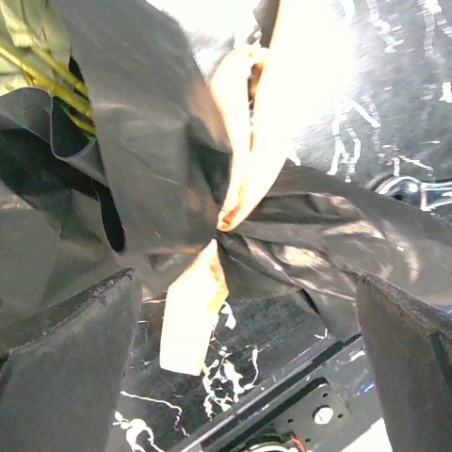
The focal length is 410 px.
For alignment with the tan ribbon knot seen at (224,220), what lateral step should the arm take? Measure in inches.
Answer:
0.5 inches to the left
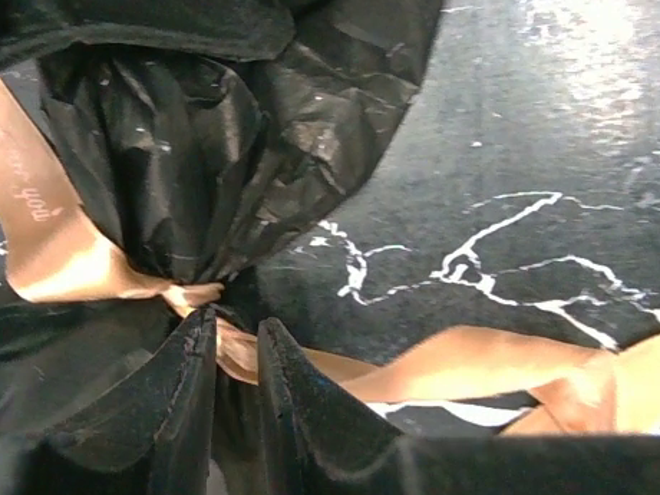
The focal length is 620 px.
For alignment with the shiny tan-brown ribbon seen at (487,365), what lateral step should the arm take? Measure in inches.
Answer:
2.9 inches to the right
